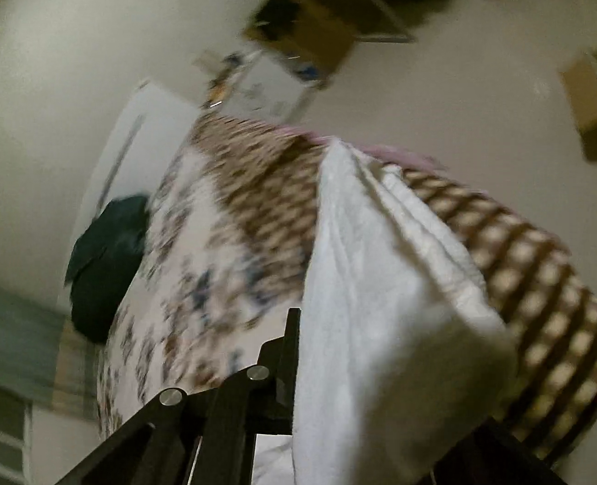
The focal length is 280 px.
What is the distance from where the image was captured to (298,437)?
0.200ft

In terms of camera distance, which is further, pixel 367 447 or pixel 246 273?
pixel 246 273

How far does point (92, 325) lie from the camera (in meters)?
1.625

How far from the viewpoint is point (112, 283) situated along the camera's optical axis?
5.162ft

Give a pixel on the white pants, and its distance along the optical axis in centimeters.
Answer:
[375, 299], 7.2 centimeters

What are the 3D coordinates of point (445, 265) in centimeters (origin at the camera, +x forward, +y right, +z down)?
(7.2, 4.1, 0.6)

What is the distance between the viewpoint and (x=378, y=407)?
0.053 meters

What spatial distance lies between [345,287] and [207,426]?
56 mm

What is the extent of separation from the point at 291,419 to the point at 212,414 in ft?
0.070

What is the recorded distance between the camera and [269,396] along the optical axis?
7.3 cm

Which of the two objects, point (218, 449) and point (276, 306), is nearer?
point (218, 449)

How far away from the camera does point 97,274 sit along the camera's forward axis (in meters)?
1.578

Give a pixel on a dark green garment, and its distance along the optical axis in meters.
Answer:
(106,263), 1.572 meters

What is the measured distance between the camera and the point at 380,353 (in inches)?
2.40

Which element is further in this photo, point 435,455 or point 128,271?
point 128,271

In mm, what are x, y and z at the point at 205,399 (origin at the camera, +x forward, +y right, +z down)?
(75, -30, 49)

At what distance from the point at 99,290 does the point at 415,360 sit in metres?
2.092

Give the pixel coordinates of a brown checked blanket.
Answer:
(540, 282)

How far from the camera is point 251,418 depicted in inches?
2.55

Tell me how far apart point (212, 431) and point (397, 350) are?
5.0cm
